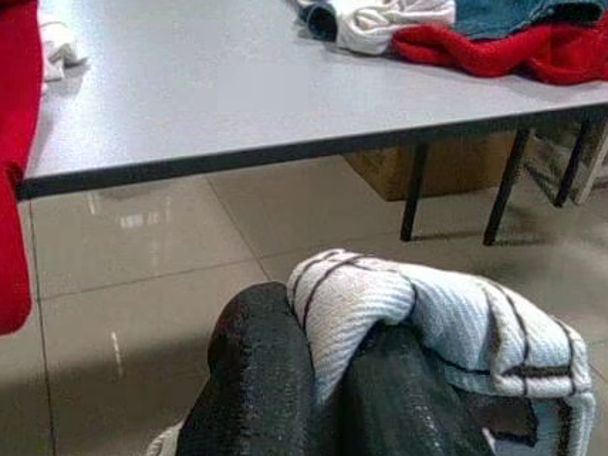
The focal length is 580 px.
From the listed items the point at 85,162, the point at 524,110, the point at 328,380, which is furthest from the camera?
the point at 524,110

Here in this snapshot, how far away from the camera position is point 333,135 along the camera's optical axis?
1.510 feet

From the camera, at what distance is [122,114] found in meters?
0.470

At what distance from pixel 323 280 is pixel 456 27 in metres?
0.655

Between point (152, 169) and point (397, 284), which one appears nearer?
point (397, 284)

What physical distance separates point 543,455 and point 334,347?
0.146ft

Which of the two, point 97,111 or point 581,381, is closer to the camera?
point 581,381

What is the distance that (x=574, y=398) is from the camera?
3.50 inches

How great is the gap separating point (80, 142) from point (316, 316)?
0.385m

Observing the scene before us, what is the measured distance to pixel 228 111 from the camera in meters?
0.492

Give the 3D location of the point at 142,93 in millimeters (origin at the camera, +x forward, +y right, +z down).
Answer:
(514, -142, -118)

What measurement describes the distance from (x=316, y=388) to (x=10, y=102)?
0.422 meters

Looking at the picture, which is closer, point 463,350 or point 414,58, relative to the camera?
point 463,350

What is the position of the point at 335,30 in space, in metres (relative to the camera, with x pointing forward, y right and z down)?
(0.694, 0.036, -0.226)

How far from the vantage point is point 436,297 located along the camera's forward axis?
0.080 m

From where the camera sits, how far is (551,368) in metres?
0.085

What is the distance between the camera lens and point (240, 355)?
0.071 meters

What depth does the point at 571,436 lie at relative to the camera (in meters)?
0.092

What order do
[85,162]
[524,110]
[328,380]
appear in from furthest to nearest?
[524,110] → [85,162] → [328,380]

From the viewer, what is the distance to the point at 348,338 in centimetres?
7.5

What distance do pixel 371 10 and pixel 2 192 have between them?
1.486 feet

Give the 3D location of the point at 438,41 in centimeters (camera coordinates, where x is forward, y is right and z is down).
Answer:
(62.5, 13.8, -19.1)

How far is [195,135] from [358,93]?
175mm
